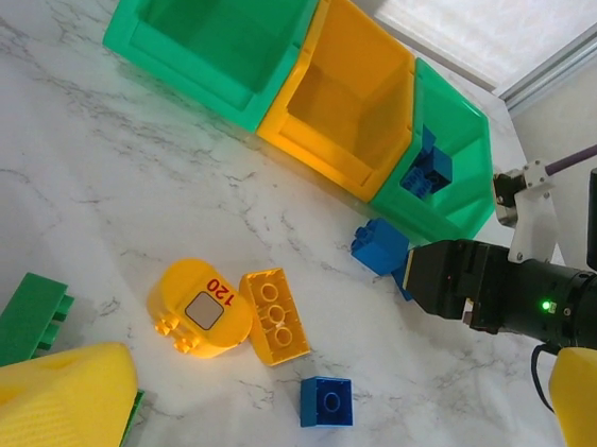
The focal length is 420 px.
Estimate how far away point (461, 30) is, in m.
0.66
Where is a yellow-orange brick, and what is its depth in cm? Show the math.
Position in the image: (274, 317)
Endpoints: (255, 272), (285, 360)
Apparent size = sqrt((285 - 255)^2 + (360 - 272)^2) = 93 px
True size ≈ 6.4 cm
Depth = focal length * true size / apparent size = 420 * 6.4 / 93 = 28.9 cm
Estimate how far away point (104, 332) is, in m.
0.24
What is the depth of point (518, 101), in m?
0.81
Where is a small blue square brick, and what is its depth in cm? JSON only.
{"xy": [326, 402], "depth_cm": 28.9}
